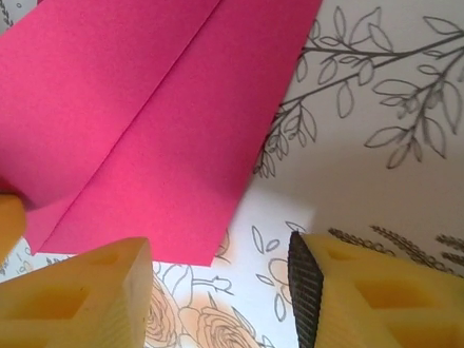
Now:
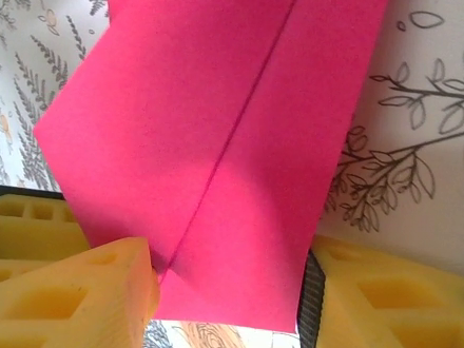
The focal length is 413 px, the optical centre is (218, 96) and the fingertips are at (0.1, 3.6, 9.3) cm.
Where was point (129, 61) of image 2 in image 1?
[56, 30]
